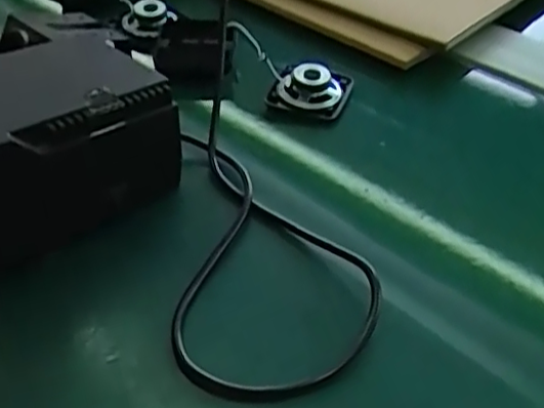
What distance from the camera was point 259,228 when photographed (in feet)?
1.48

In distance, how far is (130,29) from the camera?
2.190 feet

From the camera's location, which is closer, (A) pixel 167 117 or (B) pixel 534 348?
(B) pixel 534 348

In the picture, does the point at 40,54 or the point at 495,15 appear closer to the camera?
the point at 40,54

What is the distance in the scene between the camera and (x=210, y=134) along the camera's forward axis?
501 millimetres

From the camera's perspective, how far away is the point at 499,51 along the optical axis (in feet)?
2.06

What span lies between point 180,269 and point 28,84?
0.617 ft

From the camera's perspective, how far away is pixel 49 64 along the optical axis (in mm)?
483

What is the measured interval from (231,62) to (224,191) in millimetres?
157

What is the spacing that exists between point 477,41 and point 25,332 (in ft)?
1.56

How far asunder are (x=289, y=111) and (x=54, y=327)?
0.26 metres

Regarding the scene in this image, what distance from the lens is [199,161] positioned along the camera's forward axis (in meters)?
0.50

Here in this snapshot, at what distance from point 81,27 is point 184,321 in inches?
11.71

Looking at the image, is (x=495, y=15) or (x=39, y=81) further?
(x=495, y=15)

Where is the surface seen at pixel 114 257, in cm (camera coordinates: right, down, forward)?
(-10.9, 3.7, 45.2)

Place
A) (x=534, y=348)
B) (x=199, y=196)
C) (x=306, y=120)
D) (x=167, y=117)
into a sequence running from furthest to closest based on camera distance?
(x=306, y=120) > (x=199, y=196) > (x=167, y=117) > (x=534, y=348)

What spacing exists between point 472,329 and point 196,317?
0.17 metres

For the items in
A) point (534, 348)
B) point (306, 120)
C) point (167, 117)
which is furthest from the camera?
point (306, 120)

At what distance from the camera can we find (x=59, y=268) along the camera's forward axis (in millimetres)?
444

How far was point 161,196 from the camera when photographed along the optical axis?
1.543ft

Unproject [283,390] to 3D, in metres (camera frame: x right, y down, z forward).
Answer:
(0.006, 0.098, 0.345)

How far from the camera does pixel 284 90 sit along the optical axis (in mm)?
579

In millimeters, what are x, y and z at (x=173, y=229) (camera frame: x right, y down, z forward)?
(-71, 18, 474)
